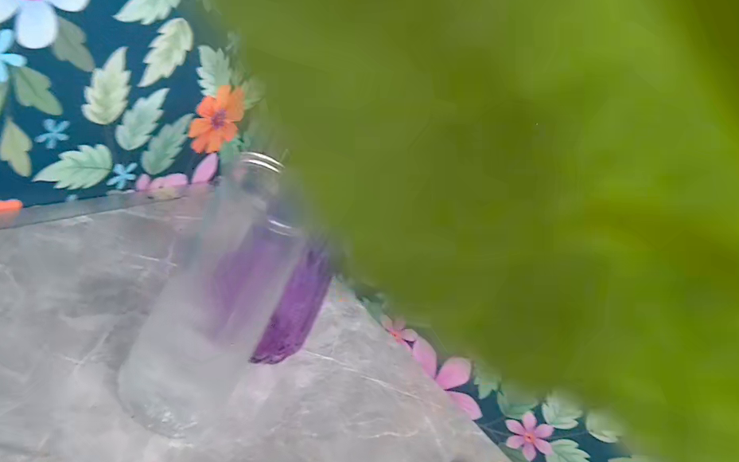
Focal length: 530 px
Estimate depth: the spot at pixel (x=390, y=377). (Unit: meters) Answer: 0.599 m
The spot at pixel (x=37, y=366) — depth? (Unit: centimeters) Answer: 37.4 cm
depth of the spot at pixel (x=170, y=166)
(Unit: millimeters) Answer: 640 mm
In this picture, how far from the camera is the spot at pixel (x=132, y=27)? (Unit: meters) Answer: 0.497 m
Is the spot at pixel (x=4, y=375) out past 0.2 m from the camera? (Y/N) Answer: Y
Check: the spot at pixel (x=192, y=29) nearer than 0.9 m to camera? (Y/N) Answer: Y
